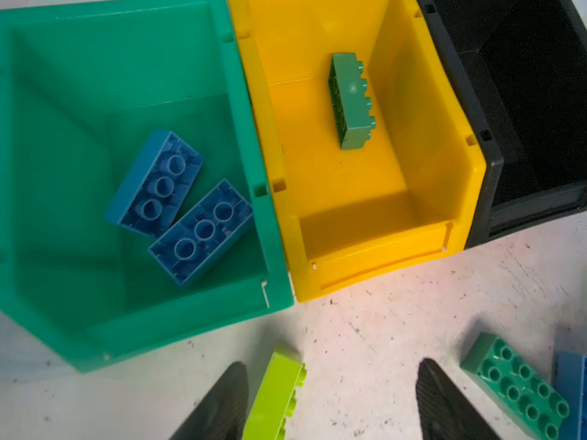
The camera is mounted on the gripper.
Question: In photo terms, if a rope tied to the light blue lego at (142, 209) is pulled leftwards, does the light blue lego at (142, 209) move toward the centre or away from the centre?
Answer: away from the centre

Question: Is the strip of image to the left of the green container at (108, 71) wider than the strip to its right?
Answer: no

